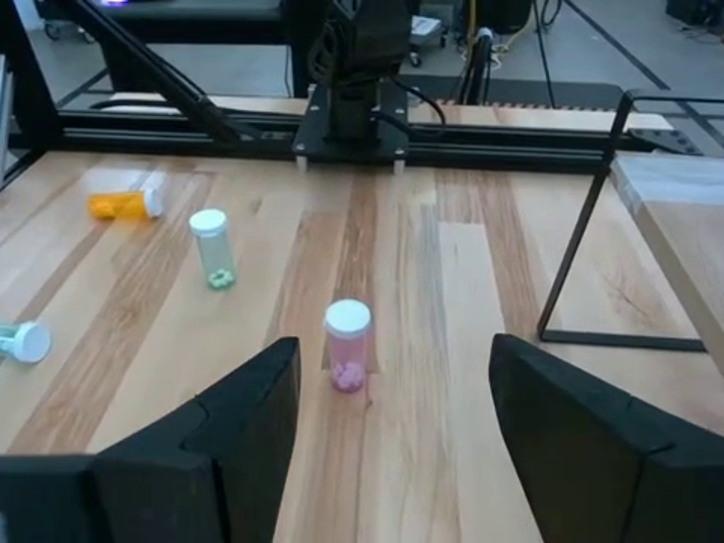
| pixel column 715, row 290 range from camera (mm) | 184 |
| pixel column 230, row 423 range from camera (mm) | 66 |
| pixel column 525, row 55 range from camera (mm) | 3536 |
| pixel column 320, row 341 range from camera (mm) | 352 |
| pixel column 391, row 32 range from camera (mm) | 453 |
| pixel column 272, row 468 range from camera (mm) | 82 |
